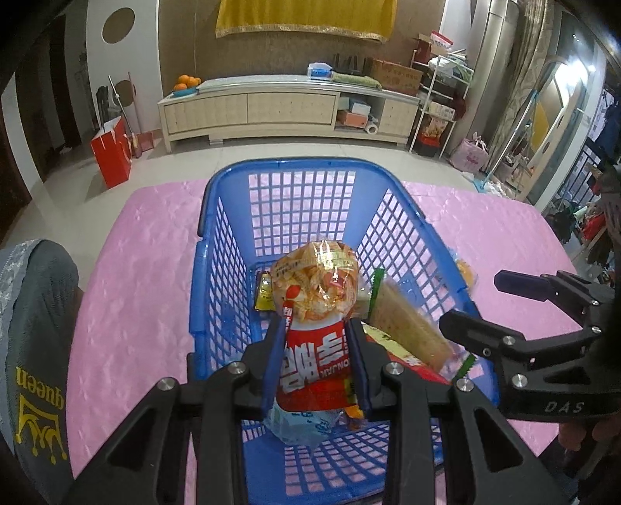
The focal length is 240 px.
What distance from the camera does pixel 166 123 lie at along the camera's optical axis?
109.0 centimetres

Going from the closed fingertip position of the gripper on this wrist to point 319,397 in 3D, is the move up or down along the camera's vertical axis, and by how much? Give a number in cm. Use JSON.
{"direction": "down", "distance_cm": 3.2}

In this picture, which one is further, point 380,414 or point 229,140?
point 229,140

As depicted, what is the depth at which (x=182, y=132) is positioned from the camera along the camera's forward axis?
117.7 centimetres

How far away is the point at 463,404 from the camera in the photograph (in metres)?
0.053

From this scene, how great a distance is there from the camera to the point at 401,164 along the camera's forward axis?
4.578ft

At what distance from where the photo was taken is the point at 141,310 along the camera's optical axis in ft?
0.743

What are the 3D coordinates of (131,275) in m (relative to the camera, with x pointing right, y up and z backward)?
(-0.247, -0.020, -0.252)

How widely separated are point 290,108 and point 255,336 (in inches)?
55.39

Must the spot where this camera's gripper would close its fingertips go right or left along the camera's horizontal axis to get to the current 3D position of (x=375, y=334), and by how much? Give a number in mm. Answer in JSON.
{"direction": "right", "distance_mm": 44}

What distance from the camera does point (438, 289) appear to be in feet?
0.537

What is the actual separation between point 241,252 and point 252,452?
0.656 feet

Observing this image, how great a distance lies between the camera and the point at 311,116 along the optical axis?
1288mm

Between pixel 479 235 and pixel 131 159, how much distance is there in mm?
1930

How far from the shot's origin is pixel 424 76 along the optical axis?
1132 mm

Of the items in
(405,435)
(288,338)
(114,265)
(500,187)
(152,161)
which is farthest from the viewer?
(500,187)

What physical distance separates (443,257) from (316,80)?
1.466 metres

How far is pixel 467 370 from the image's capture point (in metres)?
0.122

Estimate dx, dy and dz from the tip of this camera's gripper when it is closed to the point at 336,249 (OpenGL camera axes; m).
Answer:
(0.013, 0.041, -0.002)

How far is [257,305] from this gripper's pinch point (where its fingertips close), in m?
0.133

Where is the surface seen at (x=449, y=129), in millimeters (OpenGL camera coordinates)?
(1008, 972, -1366)

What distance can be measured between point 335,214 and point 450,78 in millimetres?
1684

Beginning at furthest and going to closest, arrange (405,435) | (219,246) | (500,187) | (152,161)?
(500,187)
(152,161)
(219,246)
(405,435)

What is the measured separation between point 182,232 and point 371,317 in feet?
0.916

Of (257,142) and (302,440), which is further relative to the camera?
(257,142)

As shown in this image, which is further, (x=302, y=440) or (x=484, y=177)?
(x=484, y=177)

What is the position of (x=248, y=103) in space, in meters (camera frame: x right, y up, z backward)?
(-0.389, 0.922, -1.139)
